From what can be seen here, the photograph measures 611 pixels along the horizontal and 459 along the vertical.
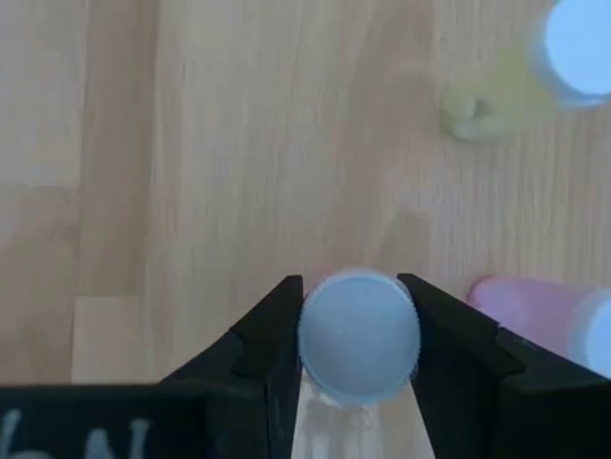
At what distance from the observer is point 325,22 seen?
0.500ft

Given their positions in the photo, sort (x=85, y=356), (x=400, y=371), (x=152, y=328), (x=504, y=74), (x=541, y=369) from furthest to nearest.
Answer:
(x=85, y=356)
(x=152, y=328)
(x=504, y=74)
(x=400, y=371)
(x=541, y=369)

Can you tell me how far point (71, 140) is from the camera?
184 mm

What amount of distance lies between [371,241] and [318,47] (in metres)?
0.075

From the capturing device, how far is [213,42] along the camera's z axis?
148 millimetres

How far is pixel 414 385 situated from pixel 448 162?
0.094 meters

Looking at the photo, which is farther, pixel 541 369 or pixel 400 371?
pixel 400 371

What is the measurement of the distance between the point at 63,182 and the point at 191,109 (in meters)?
0.080

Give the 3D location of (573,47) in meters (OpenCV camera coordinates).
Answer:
(0.065, -0.044, 0.097)

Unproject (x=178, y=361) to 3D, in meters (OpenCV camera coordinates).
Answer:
(-0.044, 0.046, 0.144)

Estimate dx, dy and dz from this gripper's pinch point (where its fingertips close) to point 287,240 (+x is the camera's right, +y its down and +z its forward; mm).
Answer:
(-19, -13, 40)

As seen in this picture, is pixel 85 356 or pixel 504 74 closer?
pixel 504 74

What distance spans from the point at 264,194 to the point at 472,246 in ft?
0.271

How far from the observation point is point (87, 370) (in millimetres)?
184

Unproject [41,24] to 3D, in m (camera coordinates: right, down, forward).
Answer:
(-0.119, -0.092, 0.182)

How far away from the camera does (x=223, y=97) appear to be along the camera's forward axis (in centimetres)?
14.8

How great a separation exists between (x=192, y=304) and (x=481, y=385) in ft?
0.346

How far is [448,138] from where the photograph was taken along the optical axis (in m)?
0.157

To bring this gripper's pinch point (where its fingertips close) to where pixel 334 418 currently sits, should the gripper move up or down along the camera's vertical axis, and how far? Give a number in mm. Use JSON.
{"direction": "down", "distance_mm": 52}

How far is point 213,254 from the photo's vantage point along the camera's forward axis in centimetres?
14.6

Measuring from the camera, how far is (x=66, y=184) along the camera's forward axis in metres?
0.184

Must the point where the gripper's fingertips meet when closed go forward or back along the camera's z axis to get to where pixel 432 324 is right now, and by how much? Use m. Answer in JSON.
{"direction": "back", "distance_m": 0.028}

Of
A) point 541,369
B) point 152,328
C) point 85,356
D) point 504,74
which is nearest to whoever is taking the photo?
point 541,369

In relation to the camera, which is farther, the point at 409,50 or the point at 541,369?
the point at 409,50

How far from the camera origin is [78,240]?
184 mm

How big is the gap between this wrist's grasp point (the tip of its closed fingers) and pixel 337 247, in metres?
0.043

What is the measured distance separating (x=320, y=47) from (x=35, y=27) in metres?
0.133
